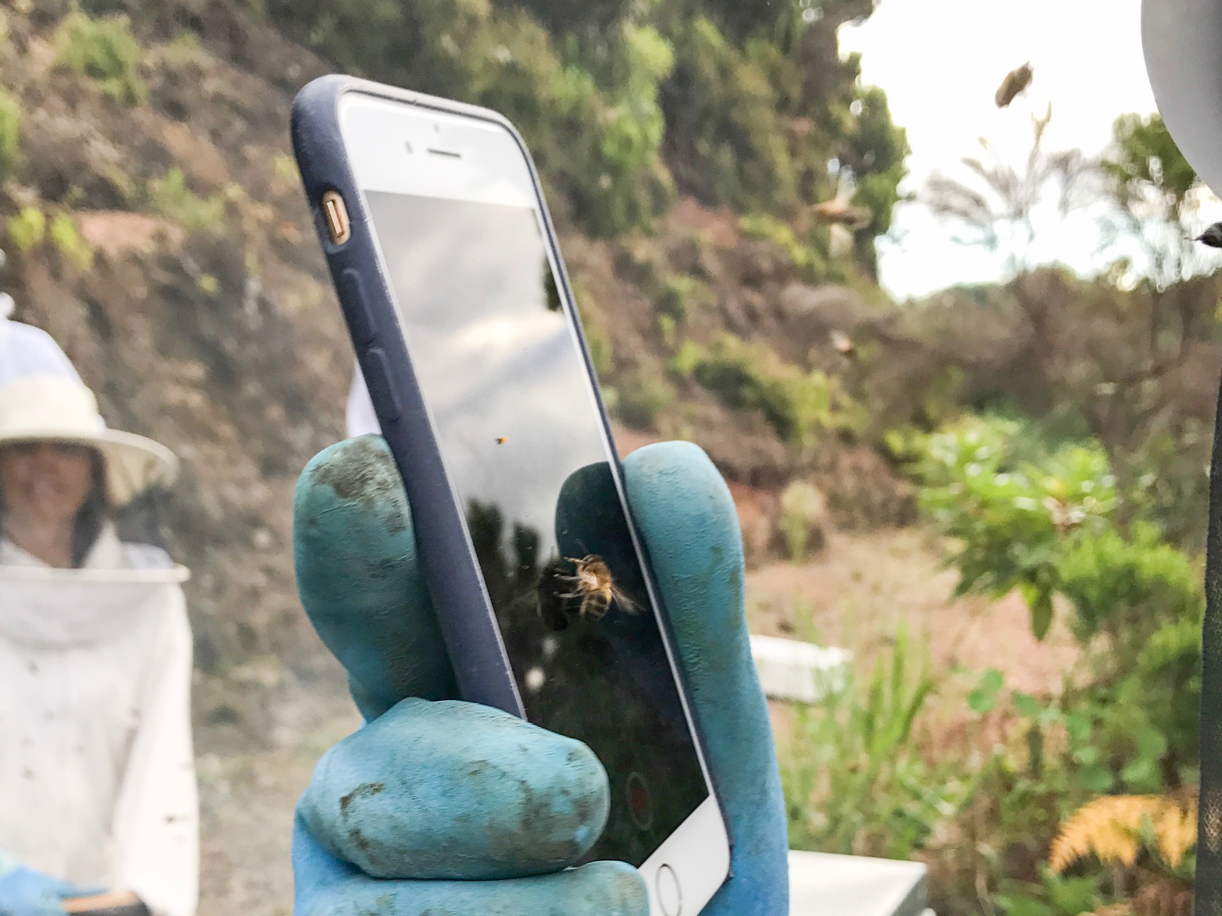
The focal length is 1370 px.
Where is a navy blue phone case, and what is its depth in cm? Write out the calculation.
Pixel: (404, 384)
Endpoints: (337, 73), (498, 707)
Span in pixels = sqrt((498 - 337)**2 + (707 - 73)**2) = 654 px
Real span ~ 9.3 cm
Depth = focal length * real span / span in pixels = 1370 * 9.3 / 654 = 19.5 cm
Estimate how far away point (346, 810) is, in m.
0.196
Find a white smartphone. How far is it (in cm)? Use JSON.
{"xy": [509, 462], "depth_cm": 21.4}
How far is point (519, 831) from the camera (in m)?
0.183
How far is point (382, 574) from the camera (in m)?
0.193
